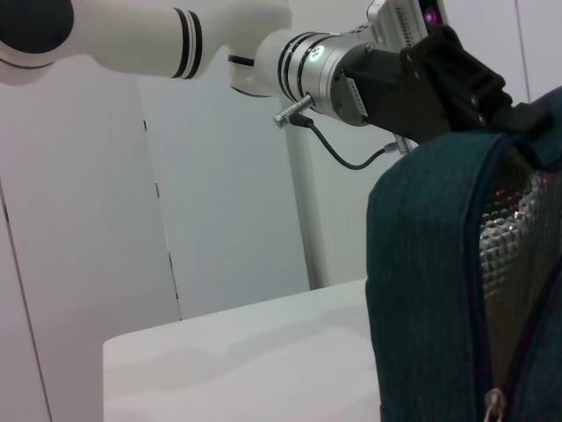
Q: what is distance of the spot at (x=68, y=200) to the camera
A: Its depth is about 1.39 m.
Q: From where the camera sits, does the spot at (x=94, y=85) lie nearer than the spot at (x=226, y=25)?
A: No.
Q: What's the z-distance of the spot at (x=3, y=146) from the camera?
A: The spot at (x=3, y=146) sits about 1.34 m away.
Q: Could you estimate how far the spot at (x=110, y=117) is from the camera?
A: Depth: 1.41 m.
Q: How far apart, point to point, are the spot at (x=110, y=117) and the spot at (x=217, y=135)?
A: That's roughly 0.29 m.
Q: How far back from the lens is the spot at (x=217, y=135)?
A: Roughly 1.40 m.
